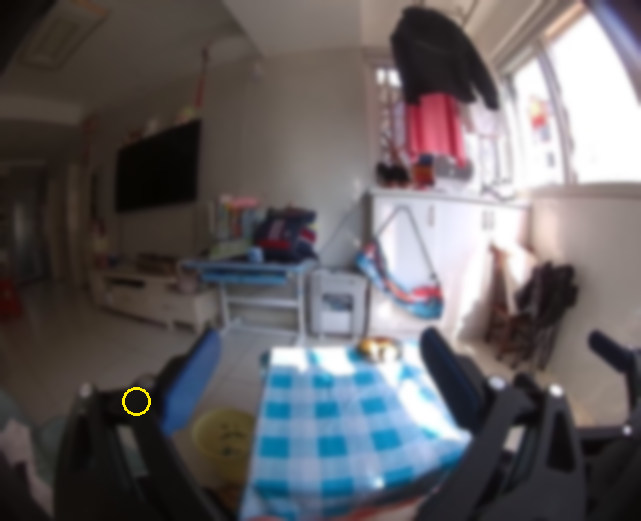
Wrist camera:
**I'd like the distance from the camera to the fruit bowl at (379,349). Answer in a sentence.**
I'd estimate 0.73 m.

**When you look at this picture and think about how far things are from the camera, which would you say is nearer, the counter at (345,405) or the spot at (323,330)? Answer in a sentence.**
The counter at (345,405) is the nearer one.

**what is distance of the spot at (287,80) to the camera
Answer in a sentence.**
It's 1.53 m away.

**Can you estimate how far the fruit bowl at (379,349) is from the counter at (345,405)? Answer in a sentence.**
My estimate is 0.26 m.

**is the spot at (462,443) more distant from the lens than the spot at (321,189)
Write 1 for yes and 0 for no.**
0

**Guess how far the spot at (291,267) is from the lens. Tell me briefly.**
Maybe 1.28 m.

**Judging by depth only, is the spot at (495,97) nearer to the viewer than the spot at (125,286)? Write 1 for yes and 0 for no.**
1

